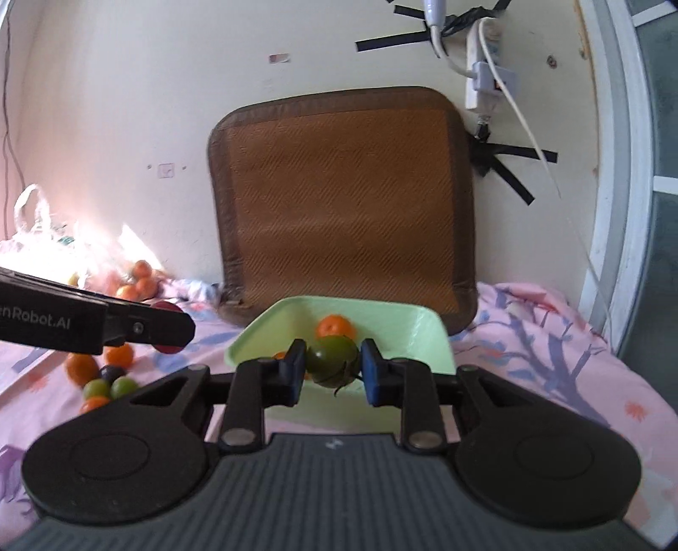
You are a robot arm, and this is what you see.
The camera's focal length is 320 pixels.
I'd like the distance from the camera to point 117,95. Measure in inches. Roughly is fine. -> Looks like 17 in.
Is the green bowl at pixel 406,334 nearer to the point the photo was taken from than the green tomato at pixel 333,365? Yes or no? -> no
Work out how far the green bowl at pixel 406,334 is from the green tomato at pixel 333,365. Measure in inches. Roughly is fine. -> About 8 in apart.
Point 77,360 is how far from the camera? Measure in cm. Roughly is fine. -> The camera is 22 cm from point 77,360.
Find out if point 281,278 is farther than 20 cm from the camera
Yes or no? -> yes
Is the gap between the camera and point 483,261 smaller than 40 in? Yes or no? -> yes
